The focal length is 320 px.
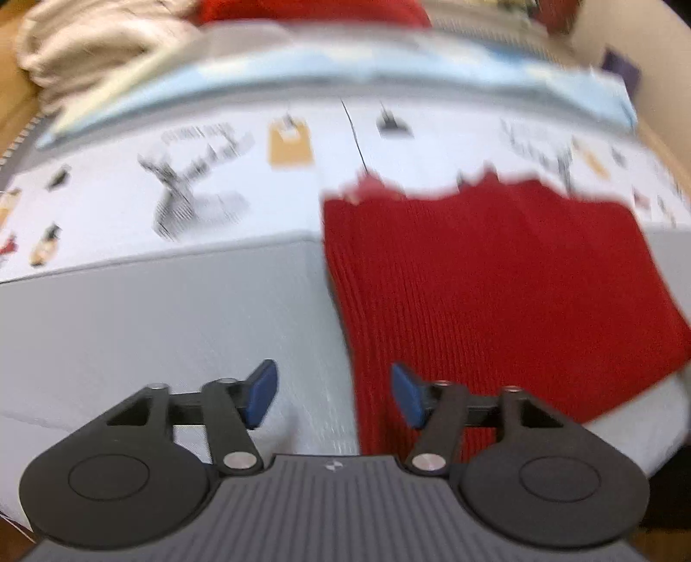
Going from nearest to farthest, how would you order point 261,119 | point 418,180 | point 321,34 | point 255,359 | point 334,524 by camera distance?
point 334,524 < point 255,359 < point 418,180 < point 261,119 < point 321,34

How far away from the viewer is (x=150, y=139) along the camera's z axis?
1.491 feet

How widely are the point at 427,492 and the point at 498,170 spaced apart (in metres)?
0.490

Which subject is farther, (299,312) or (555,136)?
(555,136)

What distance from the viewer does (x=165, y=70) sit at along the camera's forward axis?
523 mm

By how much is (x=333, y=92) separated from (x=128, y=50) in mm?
554

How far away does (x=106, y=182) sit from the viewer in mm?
399

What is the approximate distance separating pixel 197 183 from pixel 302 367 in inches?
11.32

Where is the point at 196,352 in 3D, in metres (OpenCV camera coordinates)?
(-0.129, 0.057, 0.272)

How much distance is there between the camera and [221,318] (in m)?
0.290

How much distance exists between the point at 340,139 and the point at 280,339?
316 millimetres

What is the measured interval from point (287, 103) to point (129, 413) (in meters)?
0.564

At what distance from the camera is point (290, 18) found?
1.810 ft

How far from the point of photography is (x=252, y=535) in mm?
40

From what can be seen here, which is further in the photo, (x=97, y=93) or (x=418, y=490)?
(x=97, y=93)

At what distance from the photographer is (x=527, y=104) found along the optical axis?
0.578 meters

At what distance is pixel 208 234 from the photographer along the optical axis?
342 millimetres

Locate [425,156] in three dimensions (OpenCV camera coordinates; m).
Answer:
(0.129, -0.194, 0.430)

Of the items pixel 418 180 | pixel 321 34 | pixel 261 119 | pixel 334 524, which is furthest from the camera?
pixel 321 34

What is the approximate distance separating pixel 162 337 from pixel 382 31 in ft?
2.665

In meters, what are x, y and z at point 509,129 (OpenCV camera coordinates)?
(0.330, -0.304, 0.497)

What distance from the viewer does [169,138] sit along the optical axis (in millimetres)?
452

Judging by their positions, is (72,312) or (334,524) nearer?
(334,524)
